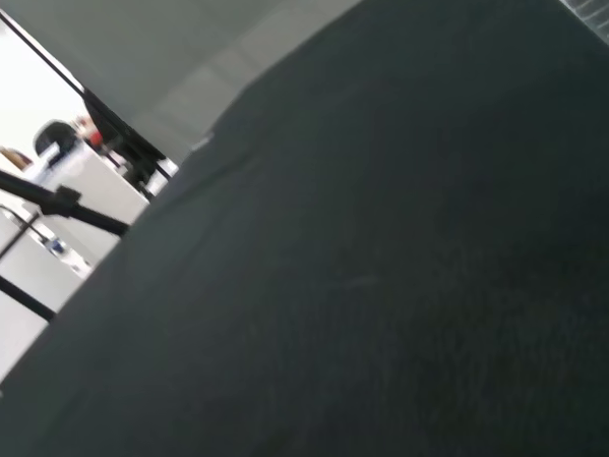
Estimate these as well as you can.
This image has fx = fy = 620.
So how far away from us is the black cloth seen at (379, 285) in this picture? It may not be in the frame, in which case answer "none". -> Roughly 10.4in.
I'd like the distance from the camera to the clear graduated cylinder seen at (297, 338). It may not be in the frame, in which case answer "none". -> none
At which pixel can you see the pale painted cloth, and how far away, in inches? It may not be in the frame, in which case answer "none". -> none
